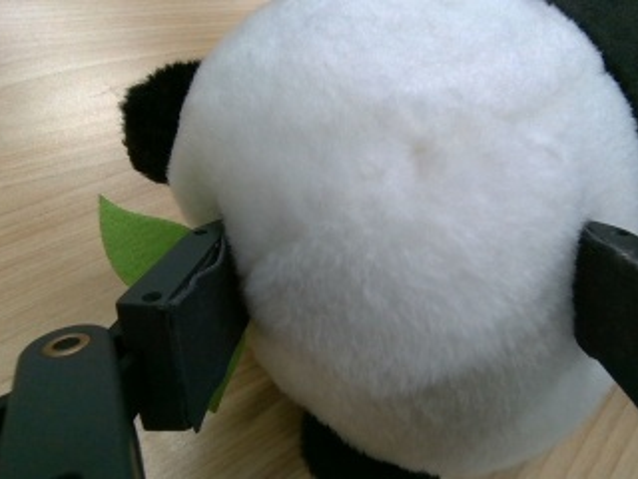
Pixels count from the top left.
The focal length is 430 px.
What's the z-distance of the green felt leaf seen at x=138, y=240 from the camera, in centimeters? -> It's 11.9cm away.
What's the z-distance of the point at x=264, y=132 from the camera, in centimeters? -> It's 9.1cm away.
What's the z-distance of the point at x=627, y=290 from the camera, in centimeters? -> It's 6.6cm away.
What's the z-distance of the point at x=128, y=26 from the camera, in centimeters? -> It's 25.0cm away.
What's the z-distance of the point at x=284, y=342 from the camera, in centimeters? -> It's 9.7cm away.
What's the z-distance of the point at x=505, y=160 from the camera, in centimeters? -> It's 8.4cm away.
